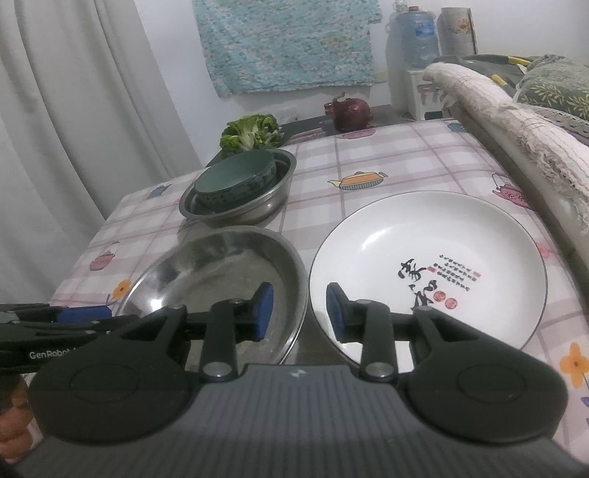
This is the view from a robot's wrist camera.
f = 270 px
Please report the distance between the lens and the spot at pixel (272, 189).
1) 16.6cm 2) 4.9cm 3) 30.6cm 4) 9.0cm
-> 3
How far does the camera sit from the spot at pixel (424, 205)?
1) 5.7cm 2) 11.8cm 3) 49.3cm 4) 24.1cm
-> 4
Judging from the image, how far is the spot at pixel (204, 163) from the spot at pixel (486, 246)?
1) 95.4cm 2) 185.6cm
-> 2
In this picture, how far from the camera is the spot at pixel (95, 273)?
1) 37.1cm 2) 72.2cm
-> 1
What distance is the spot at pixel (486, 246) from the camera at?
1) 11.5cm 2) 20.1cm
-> 2
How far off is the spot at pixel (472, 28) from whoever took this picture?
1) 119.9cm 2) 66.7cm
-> 1
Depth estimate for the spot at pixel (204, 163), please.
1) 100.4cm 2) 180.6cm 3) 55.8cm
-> 2
